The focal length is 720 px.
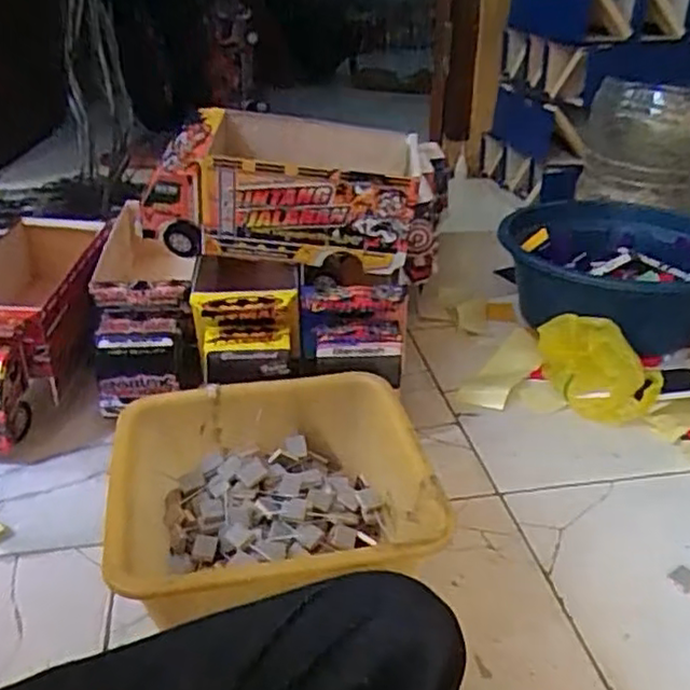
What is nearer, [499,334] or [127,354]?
[127,354]

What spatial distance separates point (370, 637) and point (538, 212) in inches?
35.40

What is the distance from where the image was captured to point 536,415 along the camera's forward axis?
893mm

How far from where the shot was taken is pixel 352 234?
849 mm

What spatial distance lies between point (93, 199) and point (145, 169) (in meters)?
0.134

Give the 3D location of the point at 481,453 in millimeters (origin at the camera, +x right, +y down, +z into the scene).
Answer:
(160, 127, 844)

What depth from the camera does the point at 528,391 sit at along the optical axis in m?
0.933

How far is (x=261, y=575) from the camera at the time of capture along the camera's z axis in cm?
51.6

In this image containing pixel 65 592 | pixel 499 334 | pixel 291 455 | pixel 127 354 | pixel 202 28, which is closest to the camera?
pixel 65 592

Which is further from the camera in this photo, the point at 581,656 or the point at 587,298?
the point at 587,298

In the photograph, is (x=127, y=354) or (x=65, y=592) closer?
(x=65, y=592)

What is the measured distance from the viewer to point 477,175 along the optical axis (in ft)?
5.480

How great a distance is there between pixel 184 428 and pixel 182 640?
0.292 m

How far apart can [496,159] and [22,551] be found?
1.265m

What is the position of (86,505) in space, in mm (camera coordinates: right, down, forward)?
(-272, 169, 758)

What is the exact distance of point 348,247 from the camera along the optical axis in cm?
86.2

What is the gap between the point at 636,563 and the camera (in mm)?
677

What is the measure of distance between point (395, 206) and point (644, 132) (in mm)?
670

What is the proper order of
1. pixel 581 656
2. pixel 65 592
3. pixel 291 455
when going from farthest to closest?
pixel 291 455, pixel 65 592, pixel 581 656

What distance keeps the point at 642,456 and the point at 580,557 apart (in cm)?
18.6

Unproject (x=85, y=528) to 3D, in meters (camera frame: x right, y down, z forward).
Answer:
(-0.261, 0.185, 0.726)

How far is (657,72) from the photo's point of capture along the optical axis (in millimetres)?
1455

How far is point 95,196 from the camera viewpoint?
5.208ft
